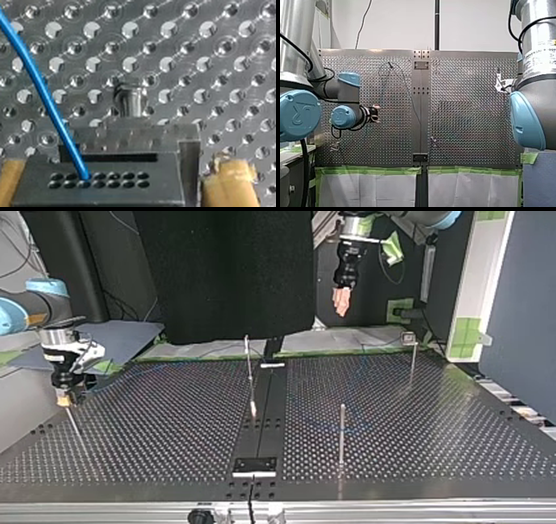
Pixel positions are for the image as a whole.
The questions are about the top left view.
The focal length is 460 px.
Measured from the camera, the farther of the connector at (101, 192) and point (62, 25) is point (62, 25).
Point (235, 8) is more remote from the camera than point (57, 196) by 12.3 cm.
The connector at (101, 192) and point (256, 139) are 18.3 cm apart.
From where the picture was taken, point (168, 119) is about 27.0 cm away.
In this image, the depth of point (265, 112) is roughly 26.8 cm.
